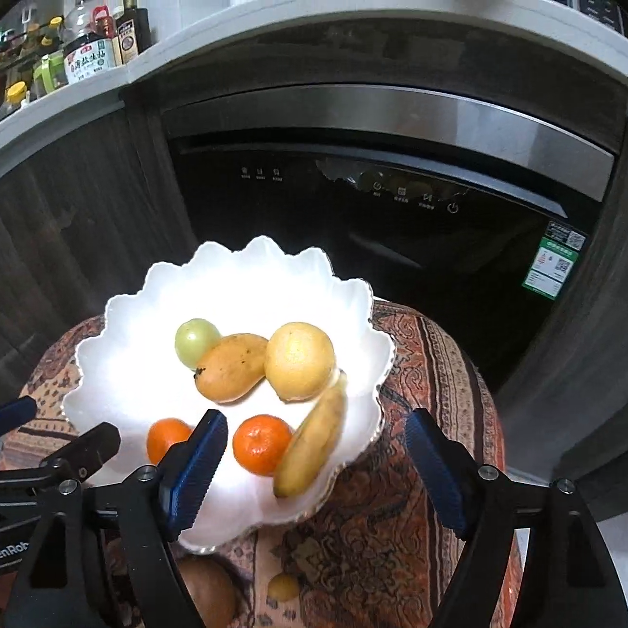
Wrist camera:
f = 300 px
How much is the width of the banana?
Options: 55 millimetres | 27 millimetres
27 millimetres
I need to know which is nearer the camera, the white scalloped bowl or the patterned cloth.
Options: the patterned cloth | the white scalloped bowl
the patterned cloth
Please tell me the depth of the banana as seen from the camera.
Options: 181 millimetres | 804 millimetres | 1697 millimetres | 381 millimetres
181 millimetres
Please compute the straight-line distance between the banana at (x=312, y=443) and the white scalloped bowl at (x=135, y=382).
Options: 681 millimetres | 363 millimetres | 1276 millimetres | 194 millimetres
194 millimetres
